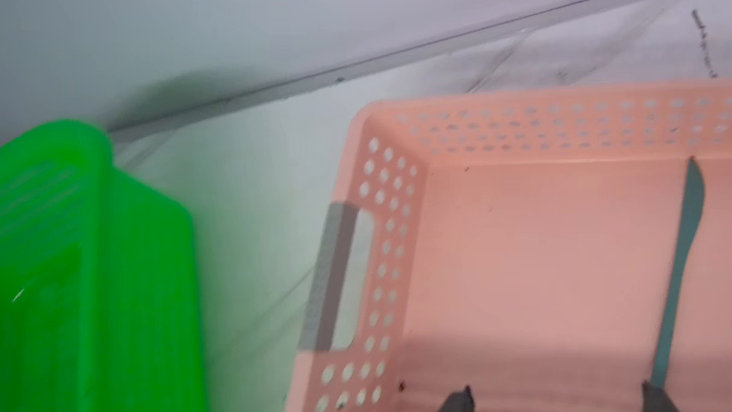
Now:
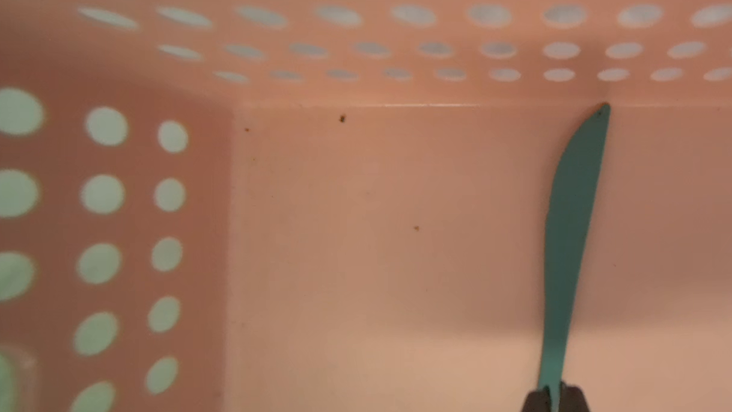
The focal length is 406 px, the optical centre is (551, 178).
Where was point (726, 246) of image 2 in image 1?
[593, 206]
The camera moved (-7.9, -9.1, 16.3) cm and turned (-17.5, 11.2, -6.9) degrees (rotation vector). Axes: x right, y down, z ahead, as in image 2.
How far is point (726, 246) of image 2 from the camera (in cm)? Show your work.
In image 1: (593, 206)
Lens distortion: small
With the camera's turn undone = (593, 206) rotated by (17.5, -11.2, 6.9) degrees = (517, 80)
Shift in x = 517 − 726 = -209 px
Pixels from centre = 517 − 551 = -34 px
Depth = (focal length × move right − pixels from centre × move ahead) / shift = (406 × (-7.9) − (-34) × 16.3) / (-209) = (-3207.4 − (-554.2)) / (-209) = -2653.2 / (-209) = 12.7 cm
